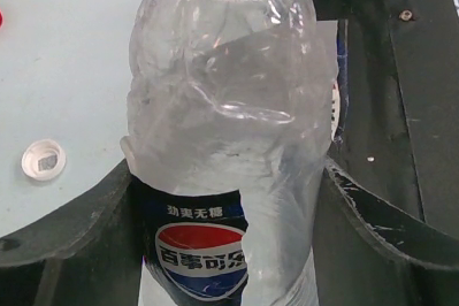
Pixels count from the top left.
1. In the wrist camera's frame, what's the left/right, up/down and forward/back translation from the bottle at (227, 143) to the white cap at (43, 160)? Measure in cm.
left: 14.8 cm, down: 3.3 cm, forward: 24.6 cm
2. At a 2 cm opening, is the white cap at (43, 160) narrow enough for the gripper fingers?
nope
